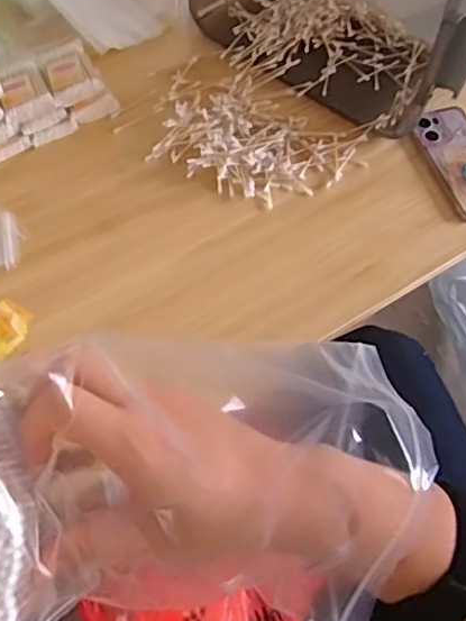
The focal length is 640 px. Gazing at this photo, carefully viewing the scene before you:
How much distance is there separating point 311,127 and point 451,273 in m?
0.43

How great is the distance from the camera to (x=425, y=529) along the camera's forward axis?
0.32 m

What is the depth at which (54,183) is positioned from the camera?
74.9 cm

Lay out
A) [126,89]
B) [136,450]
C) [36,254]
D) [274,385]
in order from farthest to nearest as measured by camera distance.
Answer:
[126,89], [36,254], [274,385], [136,450]

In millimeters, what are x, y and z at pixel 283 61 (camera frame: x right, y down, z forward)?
(67, -333, 814)

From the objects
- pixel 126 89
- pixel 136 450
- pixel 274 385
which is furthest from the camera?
pixel 126 89

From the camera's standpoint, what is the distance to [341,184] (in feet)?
2.44

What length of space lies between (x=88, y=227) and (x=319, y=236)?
26.4 cm

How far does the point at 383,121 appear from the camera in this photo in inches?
29.82

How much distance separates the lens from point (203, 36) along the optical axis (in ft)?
2.77

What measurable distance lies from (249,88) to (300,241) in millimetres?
238

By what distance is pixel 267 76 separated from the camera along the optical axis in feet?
2.67

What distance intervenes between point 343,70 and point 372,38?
96 millimetres

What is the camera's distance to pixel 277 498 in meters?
0.32

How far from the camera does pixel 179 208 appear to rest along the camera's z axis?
0.73m

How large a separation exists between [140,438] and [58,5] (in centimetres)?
73.2

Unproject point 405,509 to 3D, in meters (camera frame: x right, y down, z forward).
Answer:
(0.083, 0.094, 0.320)

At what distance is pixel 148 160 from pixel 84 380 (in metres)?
0.49

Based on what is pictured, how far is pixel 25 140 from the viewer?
755 mm

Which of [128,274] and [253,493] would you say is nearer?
[253,493]

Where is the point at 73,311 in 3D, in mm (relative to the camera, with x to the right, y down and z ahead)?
(-168, -1, 683)

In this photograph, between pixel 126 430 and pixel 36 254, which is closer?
pixel 126 430

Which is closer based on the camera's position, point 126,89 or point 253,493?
point 253,493
